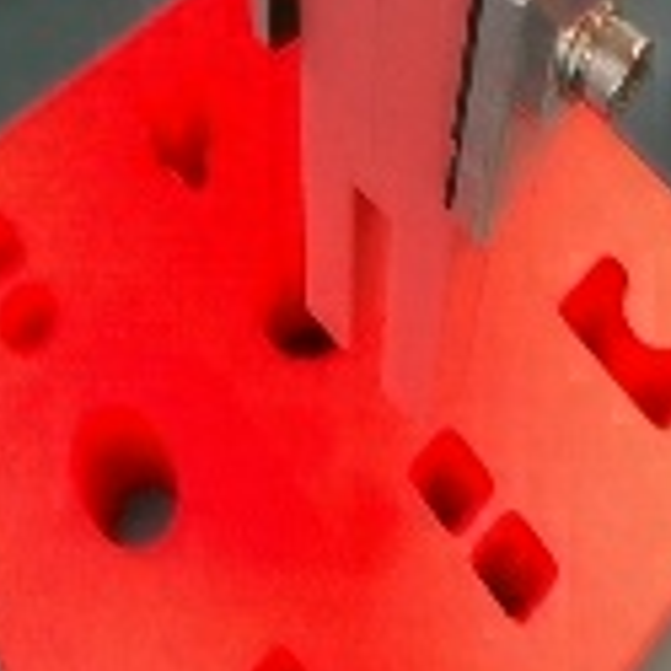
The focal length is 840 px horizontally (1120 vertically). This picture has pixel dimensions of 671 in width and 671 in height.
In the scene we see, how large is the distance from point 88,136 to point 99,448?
83 millimetres

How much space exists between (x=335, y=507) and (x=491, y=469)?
45mm

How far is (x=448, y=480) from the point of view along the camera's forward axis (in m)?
0.260

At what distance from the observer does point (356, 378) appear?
0.255 m

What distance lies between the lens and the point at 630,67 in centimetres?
10.5

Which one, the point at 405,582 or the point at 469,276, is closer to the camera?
the point at 469,276

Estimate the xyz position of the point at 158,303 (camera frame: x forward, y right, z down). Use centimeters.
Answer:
(26.4, -5.5, -0.8)

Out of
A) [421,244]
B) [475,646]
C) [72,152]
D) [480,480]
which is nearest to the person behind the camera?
[421,244]

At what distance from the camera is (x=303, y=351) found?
0.297 meters

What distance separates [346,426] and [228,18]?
0.131 metres

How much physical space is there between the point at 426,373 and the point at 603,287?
0.413ft

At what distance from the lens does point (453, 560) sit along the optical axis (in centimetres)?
23.5

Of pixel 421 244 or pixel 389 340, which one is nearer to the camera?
pixel 421 244

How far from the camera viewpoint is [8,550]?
236 mm

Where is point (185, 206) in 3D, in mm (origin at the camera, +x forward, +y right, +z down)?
(278, -50, -32)

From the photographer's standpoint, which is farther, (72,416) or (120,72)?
(120,72)

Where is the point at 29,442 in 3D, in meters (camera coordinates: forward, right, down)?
(0.248, -0.089, 0.023)

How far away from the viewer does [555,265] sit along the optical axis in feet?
0.881

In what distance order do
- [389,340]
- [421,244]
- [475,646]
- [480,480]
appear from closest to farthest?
[421,244], [389,340], [475,646], [480,480]

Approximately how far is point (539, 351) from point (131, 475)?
0.134 meters

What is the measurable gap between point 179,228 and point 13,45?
0.487 ft

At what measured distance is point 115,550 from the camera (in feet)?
0.775

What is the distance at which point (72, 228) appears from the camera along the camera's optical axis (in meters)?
0.274
